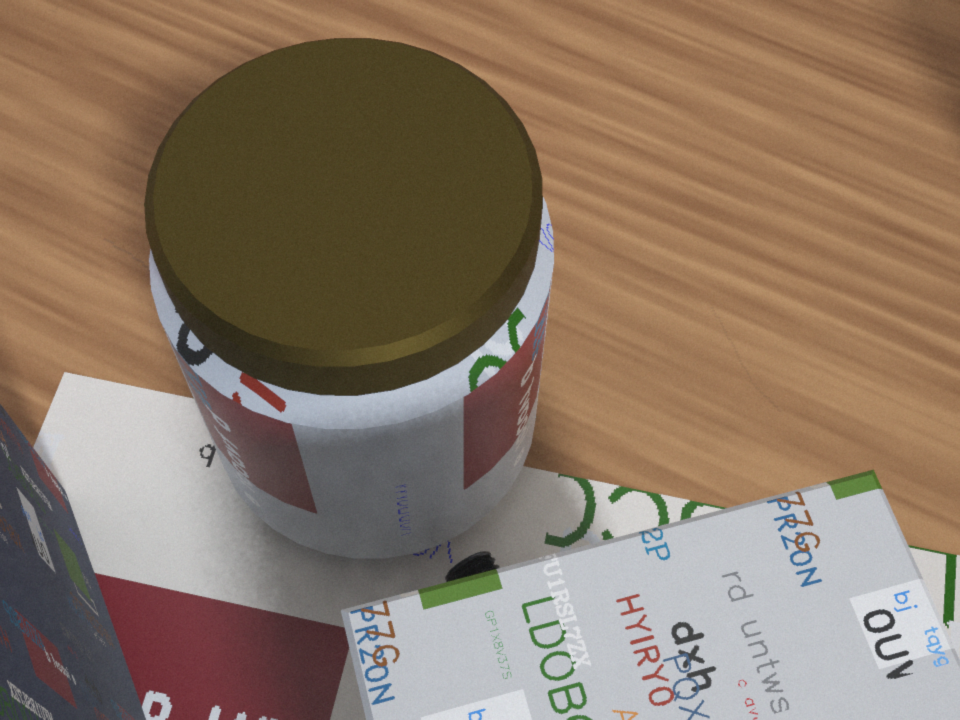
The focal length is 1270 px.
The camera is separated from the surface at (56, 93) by 354 mm.
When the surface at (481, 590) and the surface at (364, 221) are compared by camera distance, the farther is the surface at (364, 221).
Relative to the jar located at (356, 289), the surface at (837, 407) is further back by 98 mm.
